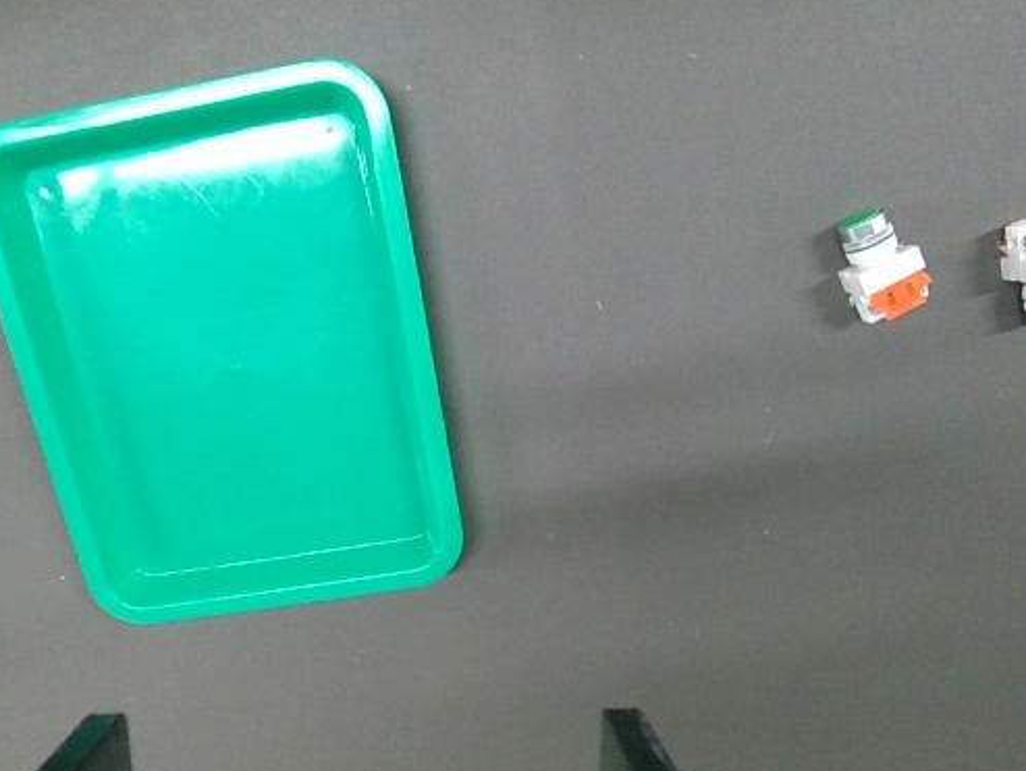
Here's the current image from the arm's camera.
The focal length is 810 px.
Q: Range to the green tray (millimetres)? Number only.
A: 517
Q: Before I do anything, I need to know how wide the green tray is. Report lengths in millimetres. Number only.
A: 265
